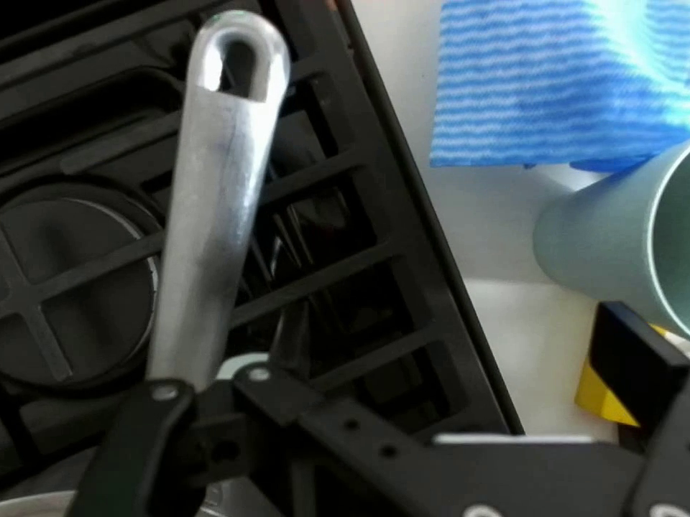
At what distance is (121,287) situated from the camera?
0.29 m

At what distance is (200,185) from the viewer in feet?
0.54

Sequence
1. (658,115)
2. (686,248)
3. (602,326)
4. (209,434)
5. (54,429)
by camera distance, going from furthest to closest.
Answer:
(54,429) → (686,248) → (658,115) → (602,326) → (209,434)

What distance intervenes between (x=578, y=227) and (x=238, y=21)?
0.592ft

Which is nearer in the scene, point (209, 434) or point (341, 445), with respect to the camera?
point (341, 445)

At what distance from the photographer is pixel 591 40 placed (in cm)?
23.5

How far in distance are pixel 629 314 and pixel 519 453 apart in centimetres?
7.4

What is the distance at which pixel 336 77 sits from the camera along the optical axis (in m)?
0.27

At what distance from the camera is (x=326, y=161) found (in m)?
0.28

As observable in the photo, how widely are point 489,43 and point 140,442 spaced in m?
0.24

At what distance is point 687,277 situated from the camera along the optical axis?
0.816ft

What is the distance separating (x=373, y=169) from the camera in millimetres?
277

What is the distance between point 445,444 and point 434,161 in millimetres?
193

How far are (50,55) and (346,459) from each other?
0.856ft

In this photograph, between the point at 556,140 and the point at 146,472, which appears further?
the point at 556,140

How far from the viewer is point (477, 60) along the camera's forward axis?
0.26m

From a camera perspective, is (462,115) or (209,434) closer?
(209,434)

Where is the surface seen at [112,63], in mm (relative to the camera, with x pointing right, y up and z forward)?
(-127, 107, 292)

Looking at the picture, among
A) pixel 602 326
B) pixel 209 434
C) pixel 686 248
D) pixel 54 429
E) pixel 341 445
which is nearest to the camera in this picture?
pixel 341 445

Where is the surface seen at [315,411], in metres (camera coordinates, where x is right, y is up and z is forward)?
(-0.005, -0.028, 0.095)

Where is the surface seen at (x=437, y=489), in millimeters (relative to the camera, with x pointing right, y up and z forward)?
(13, -32, 73)

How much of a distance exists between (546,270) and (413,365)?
0.310ft

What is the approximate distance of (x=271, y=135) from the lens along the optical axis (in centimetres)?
17.1
